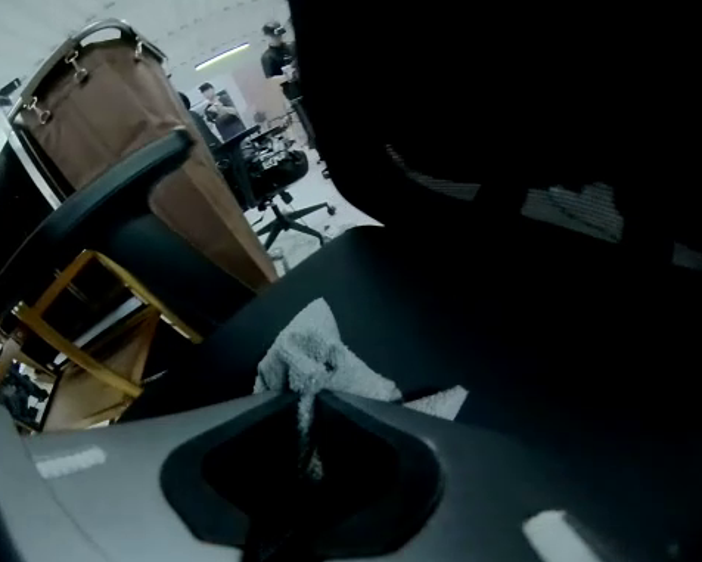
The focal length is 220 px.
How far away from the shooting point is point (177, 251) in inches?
6.80

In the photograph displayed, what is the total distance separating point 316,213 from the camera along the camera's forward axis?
60.85 inches

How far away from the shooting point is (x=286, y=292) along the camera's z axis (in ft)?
0.709

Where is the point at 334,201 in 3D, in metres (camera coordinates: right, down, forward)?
(-0.118, -0.607, 1.638)

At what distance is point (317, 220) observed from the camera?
146.0 centimetres

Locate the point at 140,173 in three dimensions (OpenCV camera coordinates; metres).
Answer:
(-0.160, -0.087, 0.117)

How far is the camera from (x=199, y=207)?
43.0cm

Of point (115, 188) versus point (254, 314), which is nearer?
point (115, 188)

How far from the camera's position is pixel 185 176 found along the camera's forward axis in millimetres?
378

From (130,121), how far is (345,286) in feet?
1.811

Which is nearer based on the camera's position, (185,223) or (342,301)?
(342,301)

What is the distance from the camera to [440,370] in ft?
0.485

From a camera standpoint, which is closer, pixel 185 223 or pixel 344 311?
pixel 344 311

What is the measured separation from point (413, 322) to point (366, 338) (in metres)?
0.040

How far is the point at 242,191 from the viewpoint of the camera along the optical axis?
928 millimetres

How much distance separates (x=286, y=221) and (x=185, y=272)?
1.212 meters

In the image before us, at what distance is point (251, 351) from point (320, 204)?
1.426 meters
